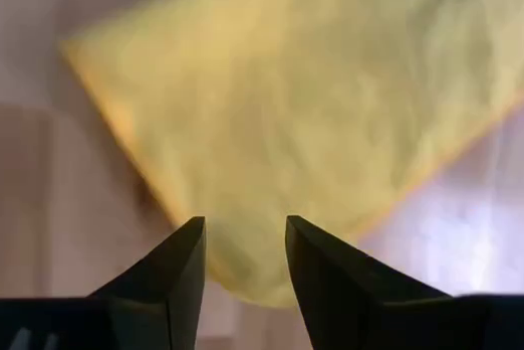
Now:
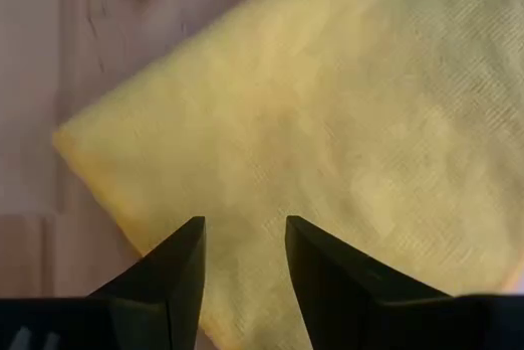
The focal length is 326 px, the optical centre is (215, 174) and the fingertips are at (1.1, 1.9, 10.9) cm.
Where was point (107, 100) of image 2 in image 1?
[114, 20]
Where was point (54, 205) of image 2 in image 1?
[51, 103]
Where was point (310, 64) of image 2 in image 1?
[282, 20]
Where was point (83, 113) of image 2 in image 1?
[92, 28]
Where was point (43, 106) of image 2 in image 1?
[47, 12]
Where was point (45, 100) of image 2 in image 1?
[49, 7]
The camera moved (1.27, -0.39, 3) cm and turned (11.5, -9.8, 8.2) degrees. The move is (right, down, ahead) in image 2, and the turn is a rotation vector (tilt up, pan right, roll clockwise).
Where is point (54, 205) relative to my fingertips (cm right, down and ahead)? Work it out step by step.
Same point in image 1: (51, 103)
Lens distortion: small
Without the rotation = (51, 103) rotated by (-11.5, 9.8, -8.2) degrees = (115, 190)
Disparity in x = 115 - 54 = 61 px
Pixels from centre = 115 - 215 = -100 px
Depth = (focal length · move right - pixels from centre · move ahead) / disparity = (326 · 1.27 - (-100) · 3) / 61 = (414.02 - (-300)) / 61 = 714.02 / 61 = 11.7 cm
Right of the camera = (x - centre x) · depth / focal length = (54 - 215) · 11.7 / 326 = -5.8 cm
Down from the camera = (y - centre y) · depth / focal length = (205 - 174) · 11.7 / 326 = 1.1 cm
Offset = (right, down, depth) - fingertips = (-5.8, 1.1, 11.7) - (1.1, 1.9, 10.9) = (-6.9, -0.8, 0.8) cm
Between the fingers? no
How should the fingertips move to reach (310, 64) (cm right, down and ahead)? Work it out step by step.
Same point in image 1: (282, 20)
Lens distortion: small, but the parallax is too slight for a reliable depth
Depth by eye ≈ 13.7 cm
Right of the camera = (x - centre x) · depth / focal length = (310 - 215) · 13.7 / 326 = 4.0 cm
Down from the camera = (y - centre y) · depth / focal length = (64 - 174) · 13.7 / 326 = -4.6 cm
Offset = (right, down, depth) - fingertips = (4.0, -4.6, 13.7) - (1.1, 1.9, 10.9) = (2.9, -6.5, 2.8) cm
Between the fingers? no
